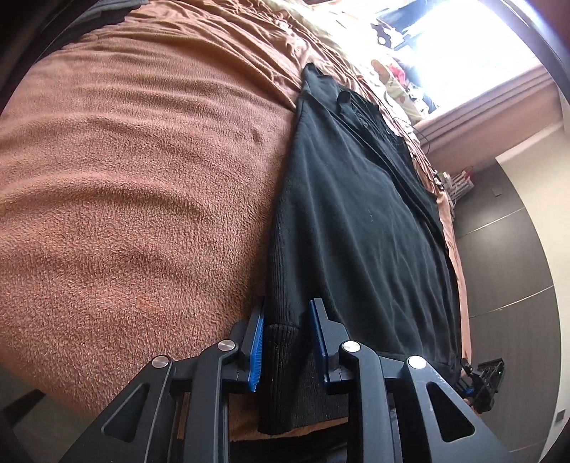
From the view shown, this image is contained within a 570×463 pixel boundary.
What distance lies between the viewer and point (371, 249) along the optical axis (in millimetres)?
191

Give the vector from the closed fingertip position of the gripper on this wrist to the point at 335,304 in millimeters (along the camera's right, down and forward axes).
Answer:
(31, 2, 4)

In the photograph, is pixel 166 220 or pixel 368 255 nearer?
pixel 166 220

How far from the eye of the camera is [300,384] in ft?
0.289

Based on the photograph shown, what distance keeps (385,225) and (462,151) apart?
6.186 feet

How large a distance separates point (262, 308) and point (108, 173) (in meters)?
0.105

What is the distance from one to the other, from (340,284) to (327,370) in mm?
86

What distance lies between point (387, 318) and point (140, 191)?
0.622 ft

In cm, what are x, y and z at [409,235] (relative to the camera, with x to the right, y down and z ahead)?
(19.1, -1.9, 30.1)

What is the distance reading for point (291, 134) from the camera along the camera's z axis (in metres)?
0.198

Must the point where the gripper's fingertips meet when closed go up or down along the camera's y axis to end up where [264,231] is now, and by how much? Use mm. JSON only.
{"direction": "up", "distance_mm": 44}

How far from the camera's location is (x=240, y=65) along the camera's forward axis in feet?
0.600

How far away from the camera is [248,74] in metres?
0.191

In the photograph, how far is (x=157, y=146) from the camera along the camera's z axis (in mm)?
103

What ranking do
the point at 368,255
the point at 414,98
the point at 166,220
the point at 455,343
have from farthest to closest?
the point at 414,98, the point at 455,343, the point at 368,255, the point at 166,220

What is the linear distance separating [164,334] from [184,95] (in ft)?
0.572

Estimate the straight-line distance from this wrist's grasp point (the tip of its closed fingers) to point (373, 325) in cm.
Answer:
7.3

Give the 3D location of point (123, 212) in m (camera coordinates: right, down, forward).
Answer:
(-0.075, -0.016, 0.080)

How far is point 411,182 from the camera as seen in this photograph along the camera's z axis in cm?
46.7

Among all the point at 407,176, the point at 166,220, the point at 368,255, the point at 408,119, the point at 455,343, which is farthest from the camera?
the point at 408,119

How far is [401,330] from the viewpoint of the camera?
0.189 m

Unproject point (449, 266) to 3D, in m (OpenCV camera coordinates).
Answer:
(0.425, 0.050, 0.456)

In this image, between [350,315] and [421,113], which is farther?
[421,113]

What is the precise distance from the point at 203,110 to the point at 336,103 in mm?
290

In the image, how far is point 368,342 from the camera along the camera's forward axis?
0.474 ft

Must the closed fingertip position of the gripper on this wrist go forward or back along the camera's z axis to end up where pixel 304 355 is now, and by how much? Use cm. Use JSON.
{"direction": "back", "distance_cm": 3.5}

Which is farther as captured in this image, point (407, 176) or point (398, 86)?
point (398, 86)
